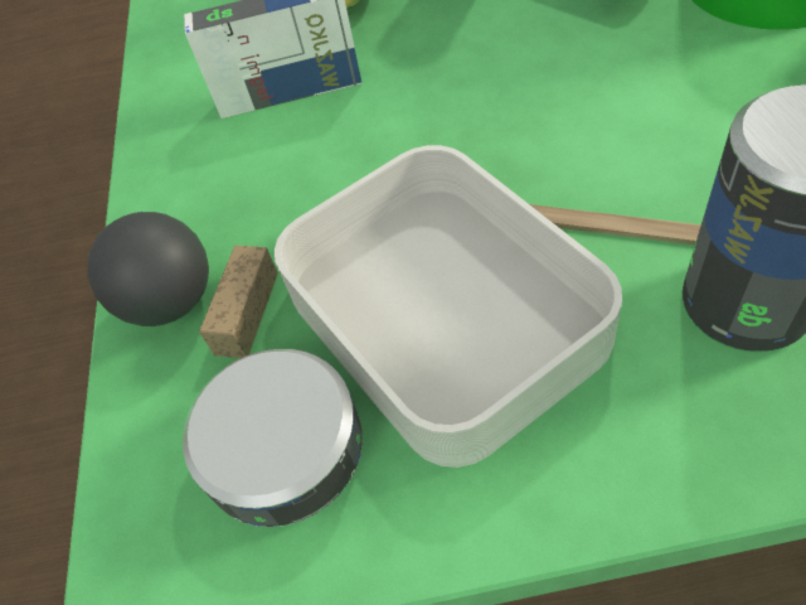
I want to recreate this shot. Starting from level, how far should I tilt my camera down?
About 53 degrees.
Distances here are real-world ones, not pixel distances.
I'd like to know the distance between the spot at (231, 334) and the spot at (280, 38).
About 23.0 cm.
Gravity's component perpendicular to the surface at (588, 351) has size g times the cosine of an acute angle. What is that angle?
About 90 degrees.
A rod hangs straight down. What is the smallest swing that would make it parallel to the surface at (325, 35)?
About 0 degrees.
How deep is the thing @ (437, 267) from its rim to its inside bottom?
About 3.6 cm.
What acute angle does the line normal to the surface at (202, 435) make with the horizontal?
About 90 degrees.
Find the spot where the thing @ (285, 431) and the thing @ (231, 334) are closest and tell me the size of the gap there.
About 2.0 cm.
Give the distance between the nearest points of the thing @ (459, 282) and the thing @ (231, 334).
About 1.3 cm.
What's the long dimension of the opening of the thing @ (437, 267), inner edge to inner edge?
About 16.1 cm.
